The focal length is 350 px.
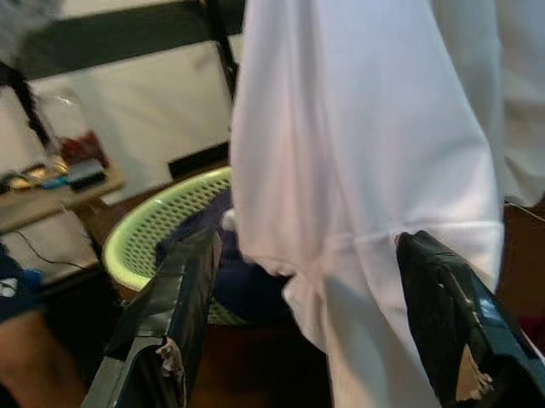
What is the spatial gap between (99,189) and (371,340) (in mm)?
881

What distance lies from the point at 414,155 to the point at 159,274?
9.0cm

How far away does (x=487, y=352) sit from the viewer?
64 mm

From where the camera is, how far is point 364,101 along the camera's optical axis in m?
0.120

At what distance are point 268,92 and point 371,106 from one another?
5.1 cm

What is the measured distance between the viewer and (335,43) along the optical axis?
4.58 inches

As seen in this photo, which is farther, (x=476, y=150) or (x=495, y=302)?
(x=476, y=150)

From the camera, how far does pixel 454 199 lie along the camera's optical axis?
11.5 centimetres

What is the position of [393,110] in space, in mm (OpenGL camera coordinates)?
(41, 31, -118)

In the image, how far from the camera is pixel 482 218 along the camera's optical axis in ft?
0.364

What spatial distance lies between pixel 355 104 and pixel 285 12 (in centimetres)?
4.2

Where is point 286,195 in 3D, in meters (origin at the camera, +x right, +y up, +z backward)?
(0.006, 0.002, -0.154)

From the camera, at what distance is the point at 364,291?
0.404 feet

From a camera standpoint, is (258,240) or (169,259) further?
(258,240)

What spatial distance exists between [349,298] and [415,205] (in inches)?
1.62

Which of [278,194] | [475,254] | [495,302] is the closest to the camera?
[495,302]

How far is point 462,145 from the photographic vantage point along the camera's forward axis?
113 mm

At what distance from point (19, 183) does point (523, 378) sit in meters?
1.223

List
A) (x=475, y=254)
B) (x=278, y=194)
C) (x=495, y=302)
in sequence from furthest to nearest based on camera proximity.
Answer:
(x=278, y=194)
(x=475, y=254)
(x=495, y=302)

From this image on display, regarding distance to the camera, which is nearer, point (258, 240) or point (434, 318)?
point (434, 318)

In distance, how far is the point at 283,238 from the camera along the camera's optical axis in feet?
0.521

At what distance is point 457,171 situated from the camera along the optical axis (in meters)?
0.115

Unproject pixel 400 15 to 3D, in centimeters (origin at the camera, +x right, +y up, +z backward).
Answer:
(4.1, 6.0, -11.1)
